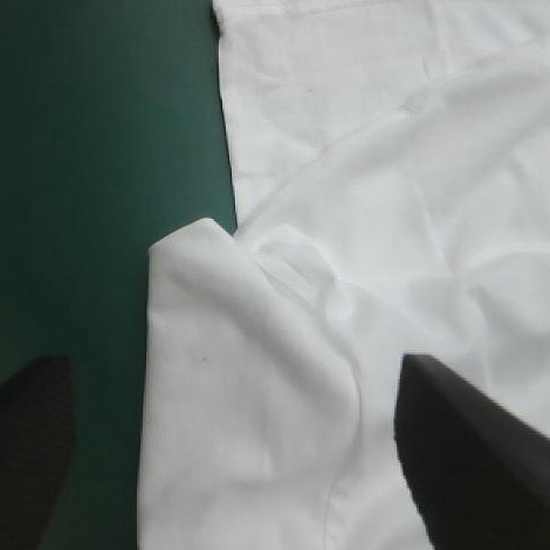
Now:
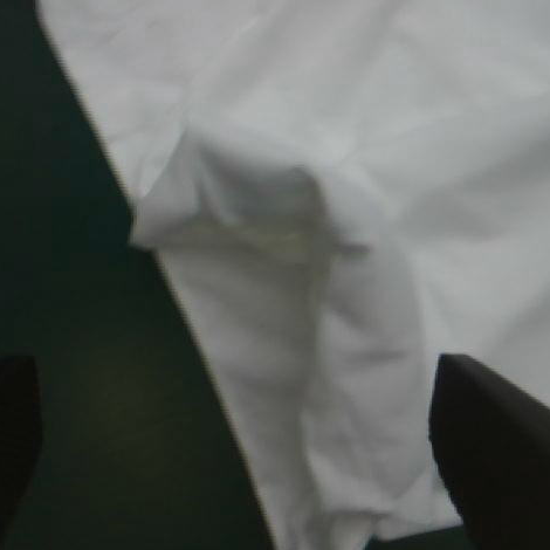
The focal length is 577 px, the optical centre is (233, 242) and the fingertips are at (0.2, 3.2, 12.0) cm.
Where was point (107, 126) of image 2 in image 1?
[242, 163]
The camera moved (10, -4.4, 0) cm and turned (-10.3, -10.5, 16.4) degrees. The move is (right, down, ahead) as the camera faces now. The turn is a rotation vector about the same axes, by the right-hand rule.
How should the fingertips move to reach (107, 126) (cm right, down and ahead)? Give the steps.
Same point in image 1: (242, 163)
Lens distortion: small
Without the rotation = (242, 163) rotated by (10.3, 10.5, -16.4) degrees = (311, 37)
Disparity in x = 311 - 107 = 204 px
Pixels from centre = 311 - 233 = 78 px
Depth = (focal length * move right - pixels from centre * move ahead) / disparity = (577 * 10 - 78 * 0) / 204 = (5770 - 0) / 204 = 5770 / 204 = 28.3 cm
Right of the camera = (x - centre x) * depth / focal length = (107 - 233) * 28.3 / 577 = -6.2 cm
Down from the camera = (y - centre y) * depth / focal length = (126 - 242) * 28.3 / 577 = -5.7 cm
From the fingertips = (right, down, depth) - fingertips = (-6.2, -5.7, 28.3) - (0.2, 3.2, 12.0) = (-6.4, -8.9, 16.3) cm
Between the fingers? no
